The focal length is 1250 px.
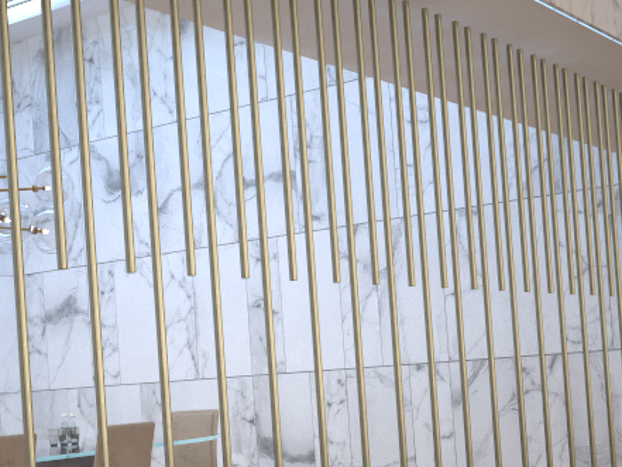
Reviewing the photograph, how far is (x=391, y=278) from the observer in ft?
13.5

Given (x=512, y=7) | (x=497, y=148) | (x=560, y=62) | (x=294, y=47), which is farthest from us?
(x=497, y=148)

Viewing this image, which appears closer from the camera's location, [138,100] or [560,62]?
[560,62]

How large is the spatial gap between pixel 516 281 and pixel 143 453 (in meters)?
4.06

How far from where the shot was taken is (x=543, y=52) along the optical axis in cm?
554

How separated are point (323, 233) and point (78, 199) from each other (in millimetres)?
3004

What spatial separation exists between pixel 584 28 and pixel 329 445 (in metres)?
6.49

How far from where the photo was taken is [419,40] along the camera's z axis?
5153 mm

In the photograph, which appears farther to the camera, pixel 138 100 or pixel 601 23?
pixel 138 100

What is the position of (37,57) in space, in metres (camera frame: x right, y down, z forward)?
(-2.90, -1.86, 13.26)

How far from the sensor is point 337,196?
11.2 meters

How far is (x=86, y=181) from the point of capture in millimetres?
2920

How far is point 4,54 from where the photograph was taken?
9.01ft

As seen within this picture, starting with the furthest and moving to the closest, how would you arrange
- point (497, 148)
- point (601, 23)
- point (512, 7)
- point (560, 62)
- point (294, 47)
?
point (497, 148) > point (560, 62) > point (601, 23) > point (512, 7) > point (294, 47)

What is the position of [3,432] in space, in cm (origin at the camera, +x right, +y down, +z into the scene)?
(-322, 207, 1278)

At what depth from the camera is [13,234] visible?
8.86 ft

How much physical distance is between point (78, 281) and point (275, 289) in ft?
8.08

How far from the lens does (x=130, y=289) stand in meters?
12.4

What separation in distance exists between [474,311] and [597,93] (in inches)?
182

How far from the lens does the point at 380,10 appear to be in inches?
185

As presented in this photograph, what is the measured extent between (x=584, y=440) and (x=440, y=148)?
2.66 meters

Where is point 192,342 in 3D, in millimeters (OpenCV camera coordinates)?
(-1136, 1039, 11932)
